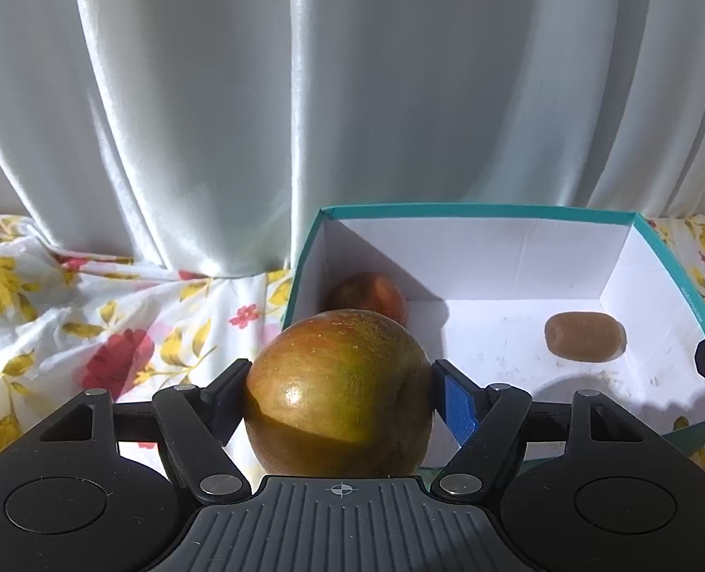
If you stretched a string from the spot at (x=45, y=59) straight to the spot at (x=521, y=373), how long would it be (inches)? Just the number.
19.7
Say the depth of the spot at (x=339, y=24). In inches, please. Just the number.
9.7
Along the camera's optical axis, how much farther is the spot at (x=521, y=373) than the spot at (x=402, y=432) (inches)? Just the number.
8.1
Please tell me the depth of the spot at (x=45, y=59) as seen from the camera. In inches, please. Just the number.
9.3
depth of the spot at (x=247, y=117)
In inches, please. Just the number.
12.0
